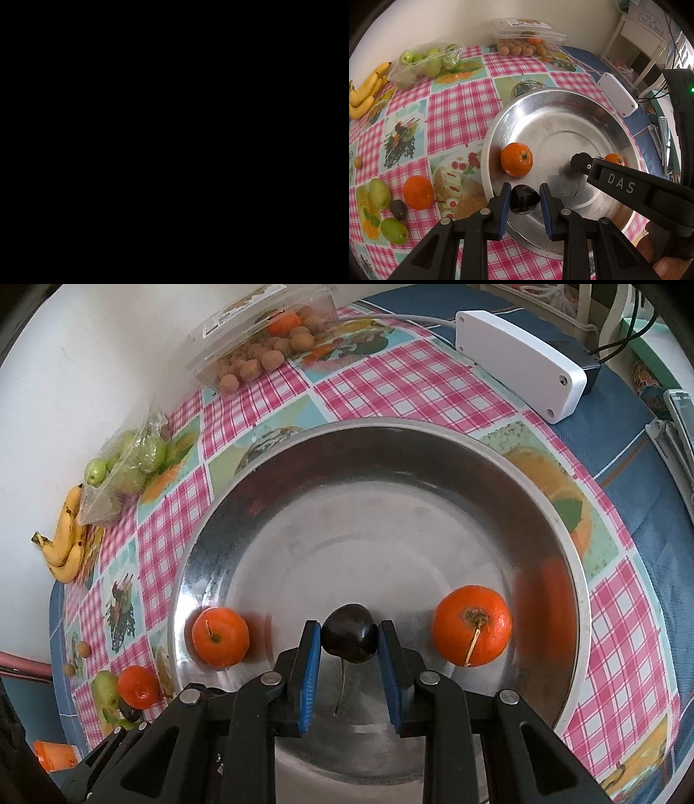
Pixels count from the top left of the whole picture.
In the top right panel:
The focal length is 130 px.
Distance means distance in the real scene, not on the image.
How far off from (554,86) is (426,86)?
0.259 metres

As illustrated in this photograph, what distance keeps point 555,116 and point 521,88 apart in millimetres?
80

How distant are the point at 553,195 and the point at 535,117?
0.111 meters

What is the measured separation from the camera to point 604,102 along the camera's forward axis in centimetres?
24.9

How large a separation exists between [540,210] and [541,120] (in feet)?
0.411

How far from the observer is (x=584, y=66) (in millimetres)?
296

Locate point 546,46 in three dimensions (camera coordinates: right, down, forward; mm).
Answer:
(57, -268, 256)

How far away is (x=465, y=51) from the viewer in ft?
0.864

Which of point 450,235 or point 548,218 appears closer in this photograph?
point 450,235

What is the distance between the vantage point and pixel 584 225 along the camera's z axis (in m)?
0.066

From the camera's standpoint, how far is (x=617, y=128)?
185 millimetres

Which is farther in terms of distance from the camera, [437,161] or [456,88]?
[456,88]

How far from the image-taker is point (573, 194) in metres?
0.159

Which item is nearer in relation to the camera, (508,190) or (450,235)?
(450,235)

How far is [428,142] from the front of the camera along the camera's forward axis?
157 millimetres

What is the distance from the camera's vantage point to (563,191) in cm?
15.9

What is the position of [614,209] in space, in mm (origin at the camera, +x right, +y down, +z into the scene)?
(137, 87, 151)
